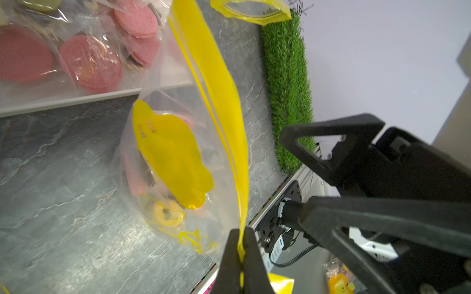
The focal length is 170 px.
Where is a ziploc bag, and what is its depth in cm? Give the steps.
Position in the image: (262, 12)
Endpoints: (220, 12), (290, 12)
Size in pixels = 290 - 220 = 70 px
Physical size ≈ 13.8 cm
Depth = focal length * physical size / size in pixels = 170 * 13.8 / 70 = 33.5 cm
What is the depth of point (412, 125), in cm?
44.8
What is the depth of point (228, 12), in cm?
30.8
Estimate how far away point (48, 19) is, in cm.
13.1
